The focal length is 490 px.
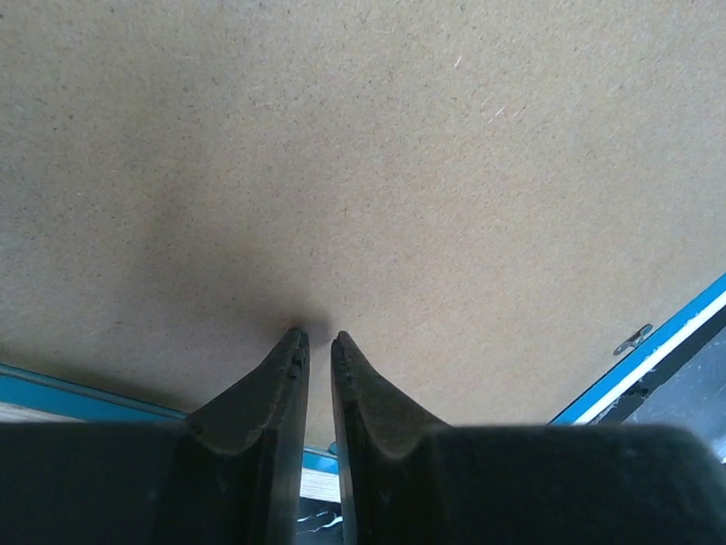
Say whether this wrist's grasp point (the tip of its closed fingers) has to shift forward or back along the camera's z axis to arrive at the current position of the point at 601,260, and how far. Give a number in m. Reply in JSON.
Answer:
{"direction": "forward", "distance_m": 0.050}

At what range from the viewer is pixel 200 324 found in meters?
0.128

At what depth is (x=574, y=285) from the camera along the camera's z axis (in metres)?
0.200

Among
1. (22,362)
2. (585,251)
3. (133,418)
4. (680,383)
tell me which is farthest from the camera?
(680,383)

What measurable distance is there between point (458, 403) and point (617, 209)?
101mm

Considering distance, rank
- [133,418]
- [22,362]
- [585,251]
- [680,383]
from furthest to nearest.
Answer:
[680,383], [585,251], [133,418], [22,362]

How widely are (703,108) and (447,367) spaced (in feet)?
0.406

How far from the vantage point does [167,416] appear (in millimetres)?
141

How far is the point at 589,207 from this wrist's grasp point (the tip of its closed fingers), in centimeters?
10.3

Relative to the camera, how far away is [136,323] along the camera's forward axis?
0.119 m

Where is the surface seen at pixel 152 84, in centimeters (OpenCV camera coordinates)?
(-3.9, -3.5, 8.9)

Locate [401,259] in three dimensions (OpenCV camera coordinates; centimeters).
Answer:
(1.1, -0.4, 14.8)

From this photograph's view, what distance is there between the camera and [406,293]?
0.159 m

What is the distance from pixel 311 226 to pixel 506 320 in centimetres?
10.1

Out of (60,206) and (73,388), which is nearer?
(60,206)

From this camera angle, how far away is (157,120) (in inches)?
3.66

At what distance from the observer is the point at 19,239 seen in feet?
0.310

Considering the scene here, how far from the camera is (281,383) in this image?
9.8 centimetres

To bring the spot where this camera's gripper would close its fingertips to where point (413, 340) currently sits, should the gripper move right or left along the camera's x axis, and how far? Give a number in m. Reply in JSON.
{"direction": "right", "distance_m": 0.032}

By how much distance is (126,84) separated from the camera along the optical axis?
8.7cm

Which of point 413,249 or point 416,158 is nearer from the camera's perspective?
point 416,158

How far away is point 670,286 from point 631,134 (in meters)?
0.113

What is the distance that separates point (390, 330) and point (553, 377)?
0.117m

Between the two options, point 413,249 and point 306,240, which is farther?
point 413,249

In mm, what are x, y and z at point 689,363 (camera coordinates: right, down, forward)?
(231, 65, 363)

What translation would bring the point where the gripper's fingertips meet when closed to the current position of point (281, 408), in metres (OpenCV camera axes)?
(0.000, 0.005, -0.063)

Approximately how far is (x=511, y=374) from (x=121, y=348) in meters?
0.165
